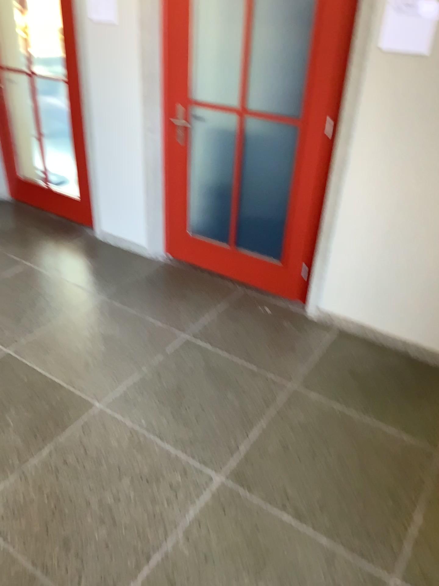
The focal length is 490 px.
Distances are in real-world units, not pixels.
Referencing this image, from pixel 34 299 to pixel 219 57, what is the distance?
232 cm

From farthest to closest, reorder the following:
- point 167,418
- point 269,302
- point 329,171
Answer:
point 269,302 > point 329,171 > point 167,418

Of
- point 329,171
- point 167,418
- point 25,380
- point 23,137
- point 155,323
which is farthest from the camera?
point 23,137

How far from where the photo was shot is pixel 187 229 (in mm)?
3557

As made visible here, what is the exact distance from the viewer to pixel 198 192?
3605 mm

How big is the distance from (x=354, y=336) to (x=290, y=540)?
1368 millimetres

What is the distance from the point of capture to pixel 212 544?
5.76 feet

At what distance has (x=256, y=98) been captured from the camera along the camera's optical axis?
385 cm

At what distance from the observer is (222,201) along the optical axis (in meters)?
3.57

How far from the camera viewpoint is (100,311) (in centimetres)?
298

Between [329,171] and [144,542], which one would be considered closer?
[144,542]

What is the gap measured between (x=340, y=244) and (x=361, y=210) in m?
0.23

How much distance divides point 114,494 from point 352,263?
1.71 meters

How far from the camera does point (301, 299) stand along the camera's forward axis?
3094mm

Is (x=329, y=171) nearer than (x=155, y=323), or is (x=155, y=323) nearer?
(x=329, y=171)

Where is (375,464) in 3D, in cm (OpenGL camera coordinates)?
(67, -77, -209)

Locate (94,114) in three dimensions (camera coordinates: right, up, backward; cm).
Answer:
(-86, 118, -334)

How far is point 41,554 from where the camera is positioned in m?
1.69

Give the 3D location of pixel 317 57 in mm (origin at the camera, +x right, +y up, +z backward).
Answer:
(490, 1131, -2398)

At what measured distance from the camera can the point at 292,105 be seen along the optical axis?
3.62m

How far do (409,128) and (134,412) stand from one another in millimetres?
1850

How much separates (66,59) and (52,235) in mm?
1291

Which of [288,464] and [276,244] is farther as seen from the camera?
[276,244]
